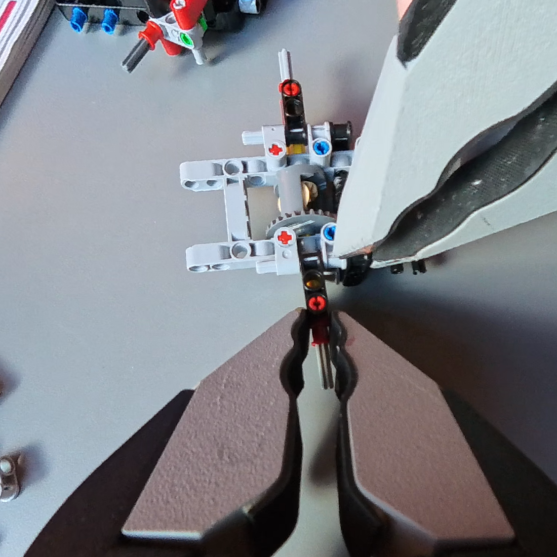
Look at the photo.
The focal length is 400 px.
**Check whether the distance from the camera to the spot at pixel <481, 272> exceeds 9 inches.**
No.

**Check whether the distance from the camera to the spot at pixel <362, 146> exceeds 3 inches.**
Yes.

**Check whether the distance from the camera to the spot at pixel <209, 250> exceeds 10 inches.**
No.

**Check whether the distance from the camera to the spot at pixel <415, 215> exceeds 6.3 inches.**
No.

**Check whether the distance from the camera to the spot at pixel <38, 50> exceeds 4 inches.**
Yes.

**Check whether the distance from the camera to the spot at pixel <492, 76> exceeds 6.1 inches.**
No.

